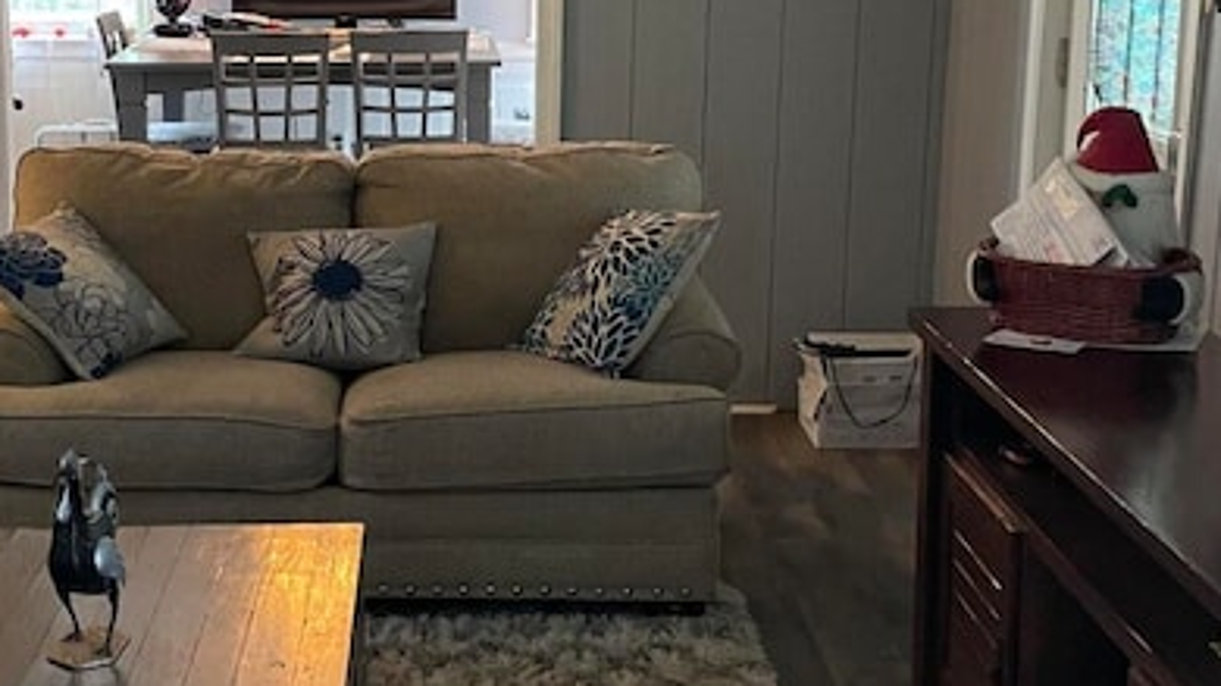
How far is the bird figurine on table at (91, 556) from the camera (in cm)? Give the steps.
Edge pixels: (85, 456), (85, 659)
True span ≈ 27.8 cm
Span in pixels = 659 − 456 = 203 px
Focal length ≈ 1990 px
Depth = focal length × true span / span in pixels = 1990 × 27.8 / 203 = 272.5 cm
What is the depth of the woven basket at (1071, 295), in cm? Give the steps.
Edge pixels: (970, 291), (1201, 302)
True span ≈ 37.2 cm
Span in pixels = √((1201 − 970)² + (302 − 291)²) = 231 px
Depth = focal length × true span / span in pixels = 1990 × 37.2 / 231 = 320.5 cm
